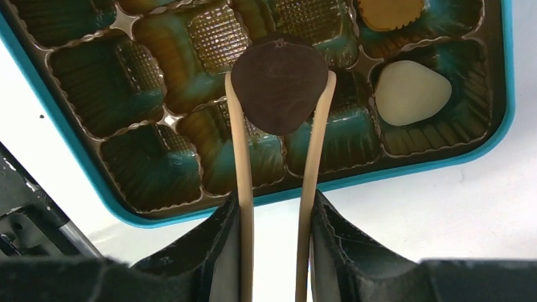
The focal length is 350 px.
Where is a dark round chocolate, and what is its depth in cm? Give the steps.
Pixel: (280, 71)
Opposite edges: (245, 115), (313, 47)
Apparent size = √((313 − 245)² + (115 − 47)²) = 96 px
Actual size ≈ 3.1 cm
Distance = focal length × actual size ÷ apparent size = 350 × 3.1 ÷ 96 = 11.3 cm
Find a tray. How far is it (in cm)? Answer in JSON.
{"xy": [132, 13], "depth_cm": 13.6}
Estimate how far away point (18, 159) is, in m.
0.238
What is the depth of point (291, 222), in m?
0.232
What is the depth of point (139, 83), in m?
0.184
